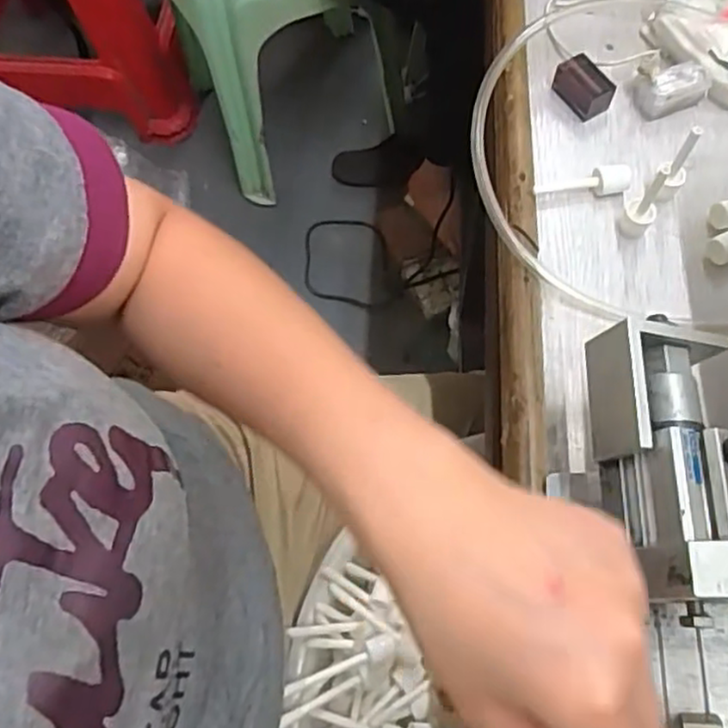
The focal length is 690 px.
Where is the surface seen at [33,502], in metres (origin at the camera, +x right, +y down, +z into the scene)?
(-0.096, 0.039, 0.229)

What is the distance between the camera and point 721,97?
448 mm

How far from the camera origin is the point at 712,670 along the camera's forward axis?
1.015ft

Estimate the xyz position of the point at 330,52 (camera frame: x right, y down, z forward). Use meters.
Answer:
(-0.064, -0.684, 1.447)

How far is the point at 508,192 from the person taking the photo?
1.426 feet

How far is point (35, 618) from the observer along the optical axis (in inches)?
8.88

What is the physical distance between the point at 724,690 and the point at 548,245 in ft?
0.84

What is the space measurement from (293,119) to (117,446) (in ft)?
4.06

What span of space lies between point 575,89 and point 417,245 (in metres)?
0.73

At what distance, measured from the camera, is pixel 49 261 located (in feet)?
0.85

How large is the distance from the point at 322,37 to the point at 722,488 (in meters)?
1.43

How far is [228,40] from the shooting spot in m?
0.98

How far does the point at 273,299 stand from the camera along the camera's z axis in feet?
1.02

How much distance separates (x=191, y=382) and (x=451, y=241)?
0.89m

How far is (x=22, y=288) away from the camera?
25.8 centimetres

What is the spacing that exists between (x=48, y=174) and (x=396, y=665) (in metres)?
0.42

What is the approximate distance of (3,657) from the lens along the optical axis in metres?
0.22

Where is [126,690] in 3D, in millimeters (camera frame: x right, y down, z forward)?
(-74, 104, 254)
